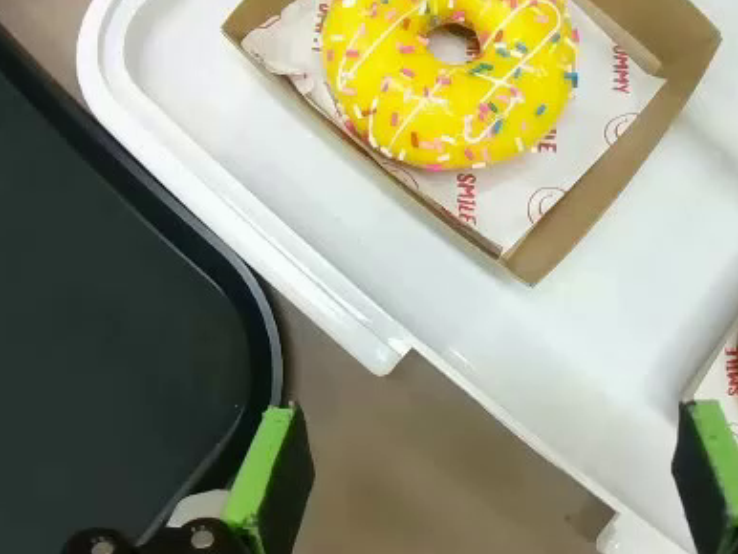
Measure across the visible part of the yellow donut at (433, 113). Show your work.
Real size: about 8.9 cm
Opposite edges: (322, 50), (574, 50)
Size in the image = 574 - 322 = 252 px
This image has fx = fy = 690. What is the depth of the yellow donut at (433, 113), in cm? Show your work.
Depth = focal length * real size / size in the image = 690 * 8.9 / 252 = 24.4 cm
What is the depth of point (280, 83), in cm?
24.1
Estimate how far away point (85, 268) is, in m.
0.238
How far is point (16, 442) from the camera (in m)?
0.222
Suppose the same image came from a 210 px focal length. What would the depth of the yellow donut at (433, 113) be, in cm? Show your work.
Depth = focal length * real size / size in the image = 210 * 8.9 / 252 = 7.4 cm
